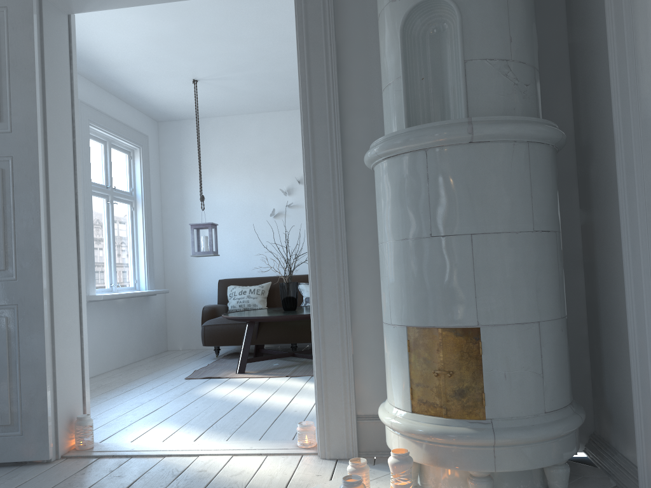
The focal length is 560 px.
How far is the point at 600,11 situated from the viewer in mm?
2117

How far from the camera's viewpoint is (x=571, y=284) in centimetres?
248

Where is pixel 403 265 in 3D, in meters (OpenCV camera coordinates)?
(0.29, 0.04, 2.07)

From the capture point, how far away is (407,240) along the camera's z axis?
6.72 feet

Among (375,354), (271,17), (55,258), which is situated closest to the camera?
(375,354)

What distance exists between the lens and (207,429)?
10.4 ft

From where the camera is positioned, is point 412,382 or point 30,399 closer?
point 412,382

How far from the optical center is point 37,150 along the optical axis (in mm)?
2734

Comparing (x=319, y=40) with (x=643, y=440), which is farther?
(x=319, y=40)

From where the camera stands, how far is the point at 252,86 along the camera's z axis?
19.1 ft

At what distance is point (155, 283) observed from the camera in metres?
6.63

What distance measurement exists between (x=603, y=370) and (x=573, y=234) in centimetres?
59

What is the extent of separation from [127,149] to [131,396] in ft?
10.0

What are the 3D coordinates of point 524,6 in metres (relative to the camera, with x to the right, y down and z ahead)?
(0.73, -0.91, 2.08)

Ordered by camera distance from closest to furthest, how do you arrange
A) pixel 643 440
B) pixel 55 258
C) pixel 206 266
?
pixel 643 440 < pixel 55 258 < pixel 206 266

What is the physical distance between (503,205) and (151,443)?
2126 millimetres

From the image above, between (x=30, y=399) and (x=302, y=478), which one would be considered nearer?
(x=302, y=478)

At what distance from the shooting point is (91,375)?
5.17 metres

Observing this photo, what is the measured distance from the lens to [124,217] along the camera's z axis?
6.14 meters

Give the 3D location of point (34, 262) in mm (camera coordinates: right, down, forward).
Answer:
(-1401, 40, 2715)

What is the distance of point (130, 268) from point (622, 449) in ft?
17.2

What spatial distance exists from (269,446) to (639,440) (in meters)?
1.61

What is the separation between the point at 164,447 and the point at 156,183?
4.57 meters
